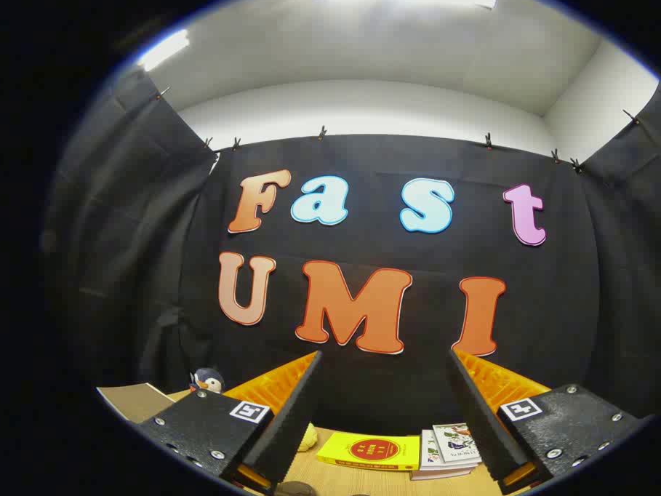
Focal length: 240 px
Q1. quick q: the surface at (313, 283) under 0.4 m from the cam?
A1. No

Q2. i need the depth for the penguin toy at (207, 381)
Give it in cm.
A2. Close to 55.7 cm.

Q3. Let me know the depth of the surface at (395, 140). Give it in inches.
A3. Its depth is about 40.0 in.

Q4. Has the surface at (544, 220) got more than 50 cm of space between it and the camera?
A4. Yes

